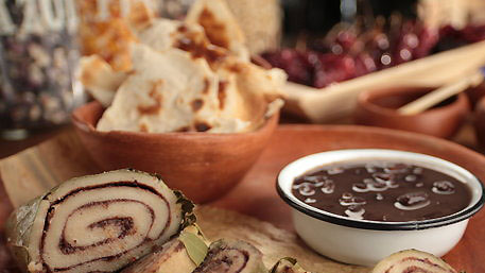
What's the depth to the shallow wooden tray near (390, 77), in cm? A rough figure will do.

81

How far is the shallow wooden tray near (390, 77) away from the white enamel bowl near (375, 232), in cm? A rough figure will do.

36

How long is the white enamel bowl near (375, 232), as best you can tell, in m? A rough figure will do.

0.10

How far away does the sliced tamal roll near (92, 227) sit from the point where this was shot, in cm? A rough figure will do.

46

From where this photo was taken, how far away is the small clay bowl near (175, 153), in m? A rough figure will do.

0.51

